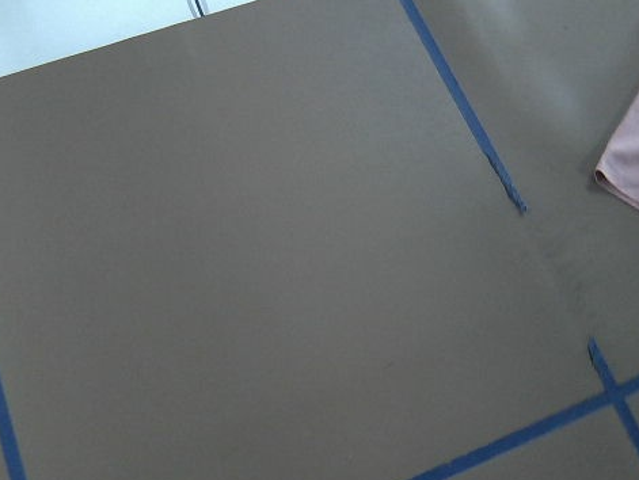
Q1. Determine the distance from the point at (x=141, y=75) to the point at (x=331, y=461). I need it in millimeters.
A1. 334 millimeters.

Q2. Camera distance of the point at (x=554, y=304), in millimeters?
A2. 475 millimeters.

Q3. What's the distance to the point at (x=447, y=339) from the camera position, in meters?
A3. 0.458 meters.

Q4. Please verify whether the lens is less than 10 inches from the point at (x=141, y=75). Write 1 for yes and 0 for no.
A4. 0

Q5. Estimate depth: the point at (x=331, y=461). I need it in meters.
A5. 0.422 meters.

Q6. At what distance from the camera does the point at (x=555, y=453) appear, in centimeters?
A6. 43.7 centimeters.

